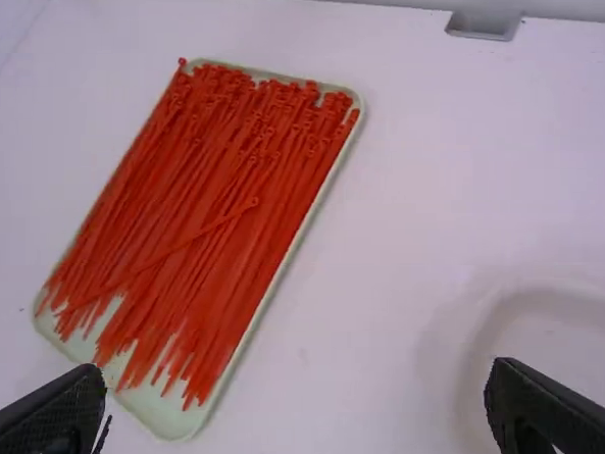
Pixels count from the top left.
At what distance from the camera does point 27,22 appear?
about 70.0 cm
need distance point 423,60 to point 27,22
about 70.3 cm
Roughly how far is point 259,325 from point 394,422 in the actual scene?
about 13.7 cm
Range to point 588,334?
about 27.7 cm
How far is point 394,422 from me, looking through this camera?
about 29.6 cm
